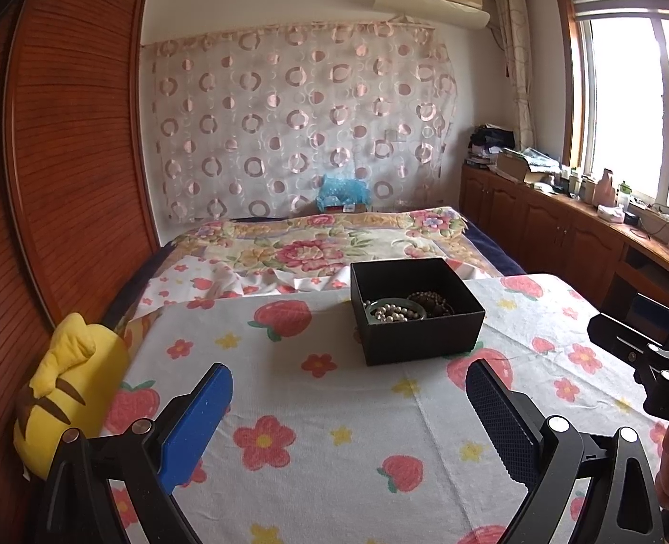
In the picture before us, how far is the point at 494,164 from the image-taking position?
179.1cm

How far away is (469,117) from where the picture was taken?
6.313 ft

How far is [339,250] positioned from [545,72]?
201.0 cm

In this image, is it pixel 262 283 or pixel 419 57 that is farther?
pixel 419 57

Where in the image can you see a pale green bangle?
[396,310]

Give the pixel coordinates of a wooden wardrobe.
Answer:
(66, 149)

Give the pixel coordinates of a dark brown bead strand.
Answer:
(434, 303)

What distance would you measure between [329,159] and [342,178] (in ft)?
0.58

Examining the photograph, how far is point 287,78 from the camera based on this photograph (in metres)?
1.70

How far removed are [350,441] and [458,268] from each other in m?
0.75

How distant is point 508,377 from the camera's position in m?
0.26

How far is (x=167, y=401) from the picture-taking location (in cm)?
24.7

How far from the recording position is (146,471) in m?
0.05

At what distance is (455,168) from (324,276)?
171.7cm

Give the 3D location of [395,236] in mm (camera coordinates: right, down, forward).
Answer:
(276, -163, 1308)

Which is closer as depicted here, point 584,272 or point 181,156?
point 584,272

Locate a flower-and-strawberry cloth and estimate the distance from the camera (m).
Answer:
[332, 434], 0.225 m

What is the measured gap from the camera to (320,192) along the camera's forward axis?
2.14m

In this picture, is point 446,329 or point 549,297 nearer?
point 446,329

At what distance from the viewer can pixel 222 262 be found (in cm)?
107.2

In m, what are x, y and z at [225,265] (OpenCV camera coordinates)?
(-0.405, -0.025, 1.032)
